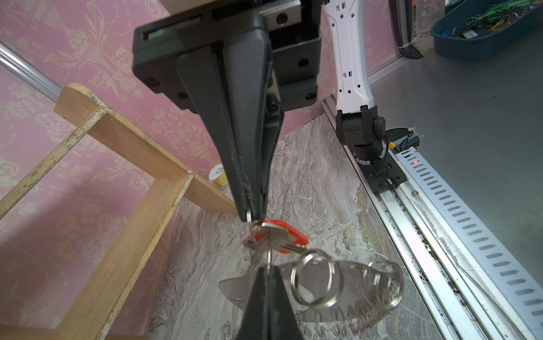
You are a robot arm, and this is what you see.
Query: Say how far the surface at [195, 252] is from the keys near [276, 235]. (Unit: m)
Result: 0.63 m
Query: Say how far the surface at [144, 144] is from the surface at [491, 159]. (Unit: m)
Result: 0.68 m
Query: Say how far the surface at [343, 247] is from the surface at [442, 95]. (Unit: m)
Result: 0.42 m
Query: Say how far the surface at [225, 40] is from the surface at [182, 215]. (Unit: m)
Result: 0.84 m
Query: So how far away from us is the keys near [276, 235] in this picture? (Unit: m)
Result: 0.10 m
